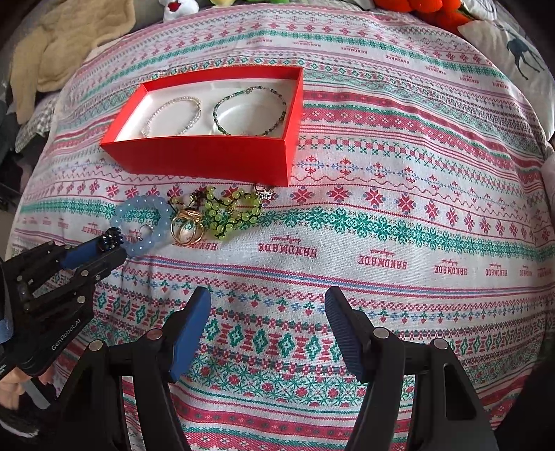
**Question:** Could you check which is nearer to the camera, point 178,269 or point 108,125? Reply in plain English.
**Answer:** In the depth comparison of point 178,269 and point 108,125, the closer one is point 178,269.

**Question:** Point 356,219 — depth (cm)? Reply in plain English.
**Answer:** The range from the camera to point 356,219 is 15 cm.

**Question:** Now find how far point 127,182 is from point 108,125. In cm, please. Reply in plain English.
**Answer:** distance from point 108,125 to point 127,182 is roughly 12 cm

**Question:** What's the camera's distance to point 291,257 (cm)? Reply in plain English.
**Answer:** Point 291,257 lies at roughly 15 cm from the camera.

**Question:** Estimate, in the real 3D scene, the distance from point 178,269 to point 138,173. In cm, please. Reply in plain English.
**Answer:** The distance of point 178,269 from point 138,173 is about 12 cm.

